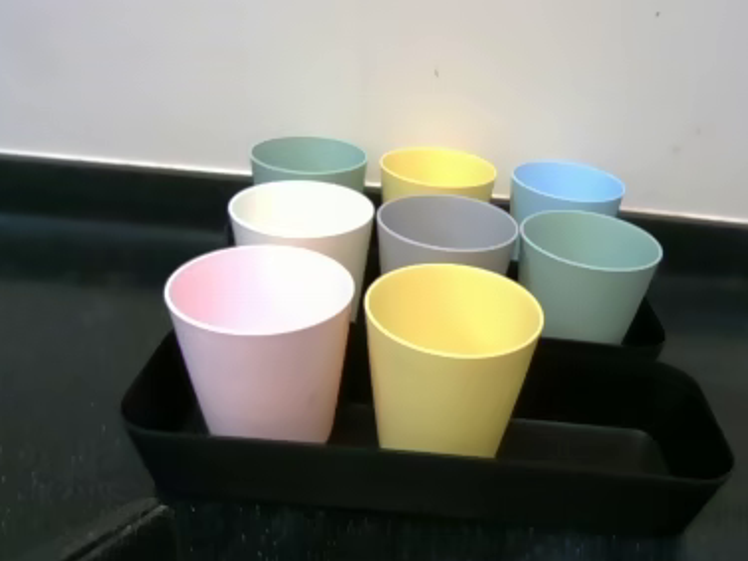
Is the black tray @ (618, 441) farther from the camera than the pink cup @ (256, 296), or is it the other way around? The black tray, I'd say.
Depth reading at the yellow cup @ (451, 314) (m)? 0.303 metres.
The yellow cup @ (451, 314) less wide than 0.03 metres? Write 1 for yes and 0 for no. 0
